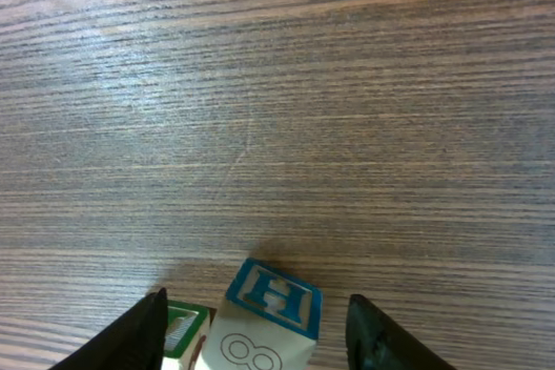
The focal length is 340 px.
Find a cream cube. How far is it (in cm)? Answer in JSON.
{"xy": [263, 336], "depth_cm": 9.8}
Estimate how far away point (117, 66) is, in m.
0.122
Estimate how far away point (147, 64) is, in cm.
12.0
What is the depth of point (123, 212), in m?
0.135
